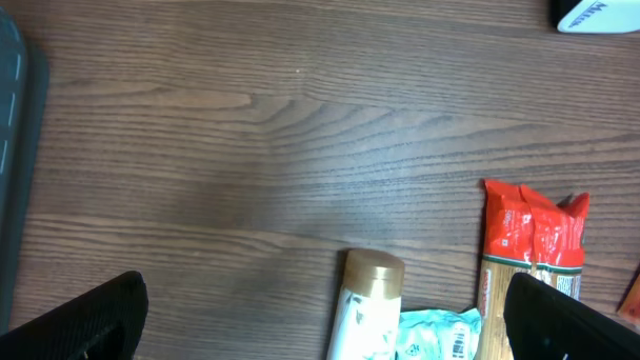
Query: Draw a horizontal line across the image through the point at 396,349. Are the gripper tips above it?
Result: yes
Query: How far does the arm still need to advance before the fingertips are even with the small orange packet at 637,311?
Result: approx. 15.0 cm
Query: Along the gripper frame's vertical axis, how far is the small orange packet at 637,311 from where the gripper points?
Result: down: 17.6 cm
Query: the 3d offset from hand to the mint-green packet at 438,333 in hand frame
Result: right: 9.8 cm, down: 17.2 cm, forward: 12.3 cm
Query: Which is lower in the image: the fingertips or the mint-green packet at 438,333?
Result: the mint-green packet at 438,333
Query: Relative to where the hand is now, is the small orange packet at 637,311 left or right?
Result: right
